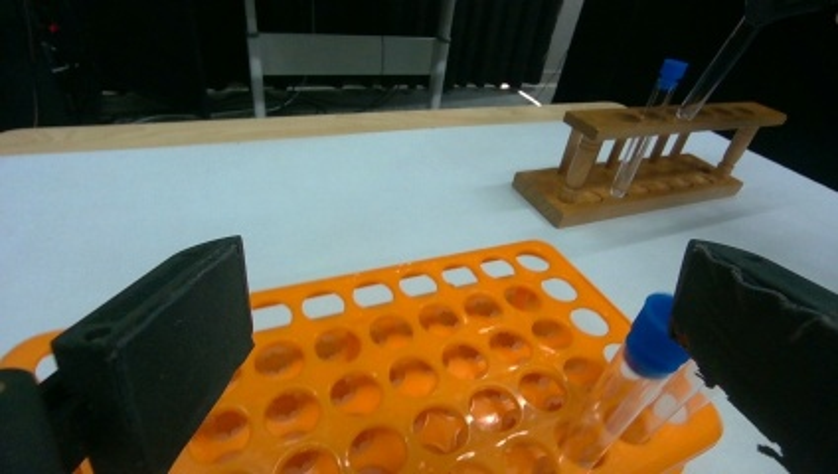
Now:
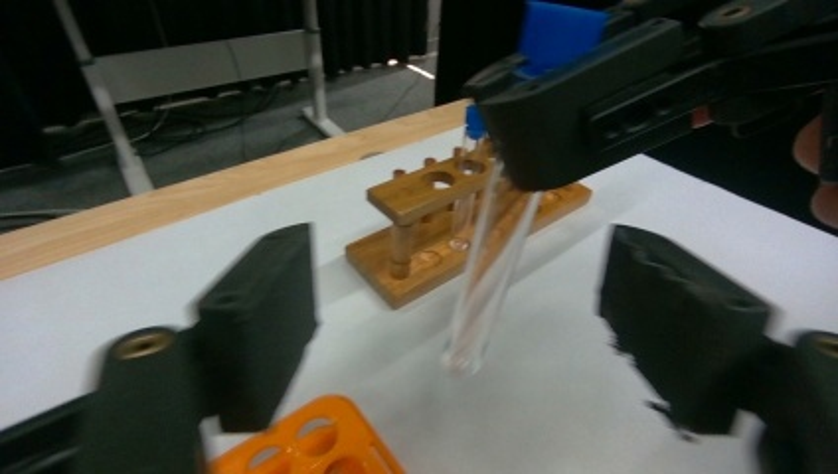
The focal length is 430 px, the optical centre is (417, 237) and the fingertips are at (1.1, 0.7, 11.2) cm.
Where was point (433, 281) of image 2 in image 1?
[594, 214]
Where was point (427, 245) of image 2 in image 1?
[591, 186]
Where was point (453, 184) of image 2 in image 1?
[640, 123]
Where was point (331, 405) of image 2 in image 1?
[540, 246]
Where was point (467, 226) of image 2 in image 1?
[627, 180]
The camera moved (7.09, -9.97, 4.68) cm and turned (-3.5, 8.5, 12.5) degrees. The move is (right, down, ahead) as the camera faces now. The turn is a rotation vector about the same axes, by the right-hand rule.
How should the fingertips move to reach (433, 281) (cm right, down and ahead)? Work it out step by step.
Same point in image 1: (594, 214)
Lens distortion: small
With the camera's turn undone = (594, 214) rotated by (3.5, -8.5, -12.5) degrees = (513, 160)
Disparity in y = 160 - 281 = -121 px
Pixels from centre = 160 - 237 = -77 px
Depth = (focal length * move down - pixels from centre * move ahead) / disparity = (430 * (-9.97) - (-77) * 4.68) / (-121) = (-4287.1 - (-360.36)) / (-121) = -3926.74 / (-121) = 32.5 cm
Right of the camera = (x - centre x) * depth / focal length = (433 - 417) * 32.5 / 430 = 1.2 cm
Down from the camera = (y - centre y) * depth / focal length = (281 - 237) * 32.5 / 430 = 3.3 cm
From the fingertips = (right, down, depth) - fingertips = (1.2, 3.3, 32.5) - (1.1, 0.7, 11.2) = (0.1, 2.6, 21.3) cm
If I closed now, would that point be between the fingertips? no
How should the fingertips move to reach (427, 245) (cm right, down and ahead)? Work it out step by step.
Same point in image 1: (591, 186)
Lens distortion: small
With the camera's turn undone = (591, 186) rotated by (3.5, -8.5, -12.5) degrees = (505, 134)
Disparity in y = 134 - 245 = -111 px
Pixels from centre = 134 - 237 = -103 px
Depth = (focal length * move down - pixels from centre * move ahead) / disparity = (430 * (-9.97) - (-103) * 4.68) / (-111) = (-4287.1 - (-482.04)) / (-111) = -3805.06 / (-111) = 34.3 cm
Right of the camera = (x - centre x) * depth / focal length = (427 - 417) * 34.3 / 430 = 0.8 cm
Down from the camera = (y - centre y) * depth / focal length = (245 - 237) * 34.3 / 430 = 0.6 cm
From the fingertips = (right, down, depth) - fingertips = (0.8, 0.6, 34.3) - (1.1, 0.7, 11.2) = (-0.3, -0.1, 23.1) cm
If I closed now, would that point be between the fingertips? no
